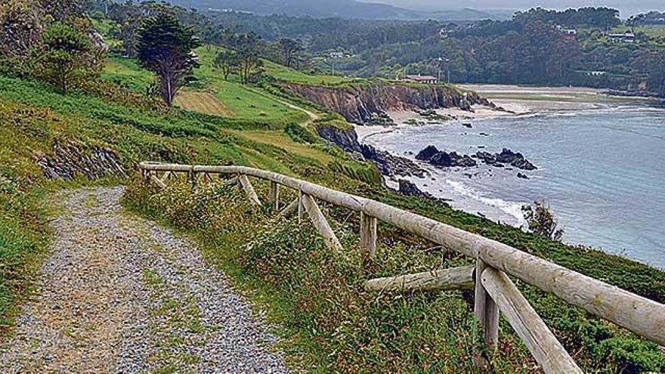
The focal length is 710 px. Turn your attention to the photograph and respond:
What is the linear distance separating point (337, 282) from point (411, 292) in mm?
1203

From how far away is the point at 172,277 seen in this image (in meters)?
8.92

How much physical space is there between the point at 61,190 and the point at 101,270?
9.87m

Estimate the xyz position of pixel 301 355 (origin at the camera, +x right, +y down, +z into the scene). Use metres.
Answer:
(-0.26, 1.43, 6.02)

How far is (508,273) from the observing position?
4.00m

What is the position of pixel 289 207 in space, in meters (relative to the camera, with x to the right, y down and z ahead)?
(-0.55, 0.26, 9.02)

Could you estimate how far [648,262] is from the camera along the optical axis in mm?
40281

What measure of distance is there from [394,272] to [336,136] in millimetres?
71829

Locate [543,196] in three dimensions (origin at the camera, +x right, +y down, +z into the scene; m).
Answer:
(17.39, 0.75, 58.31)

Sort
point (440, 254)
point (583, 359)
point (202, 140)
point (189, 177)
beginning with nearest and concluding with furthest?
point (583, 359)
point (440, 254)
point (189, 177)
point (202, 140)

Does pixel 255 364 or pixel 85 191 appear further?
pixel 85 191

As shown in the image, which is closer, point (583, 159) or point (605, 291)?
point (605, 291)

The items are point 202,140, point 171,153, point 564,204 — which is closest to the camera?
point 171,153

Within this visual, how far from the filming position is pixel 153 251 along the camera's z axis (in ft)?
34.3

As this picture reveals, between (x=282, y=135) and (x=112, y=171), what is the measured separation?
41.5 metres

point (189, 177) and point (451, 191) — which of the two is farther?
point (451, 191)

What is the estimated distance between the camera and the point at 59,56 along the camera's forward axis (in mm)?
35625

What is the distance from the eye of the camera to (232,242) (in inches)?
393

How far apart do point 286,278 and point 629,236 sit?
43.7 meters

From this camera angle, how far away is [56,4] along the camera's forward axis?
6425cm

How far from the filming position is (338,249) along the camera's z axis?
705cm

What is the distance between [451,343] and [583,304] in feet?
4.91

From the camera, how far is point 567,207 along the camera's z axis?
180ft
